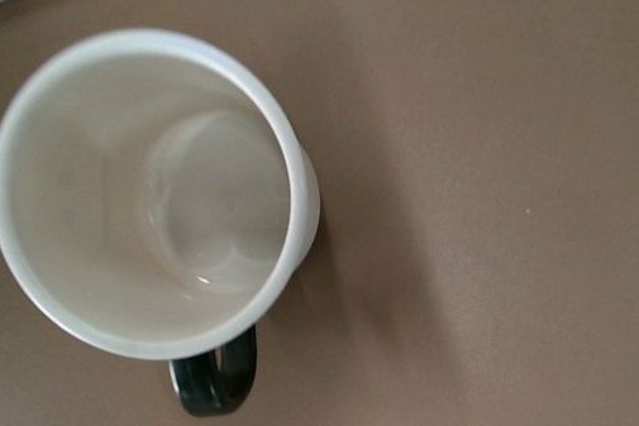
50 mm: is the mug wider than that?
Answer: Yes.
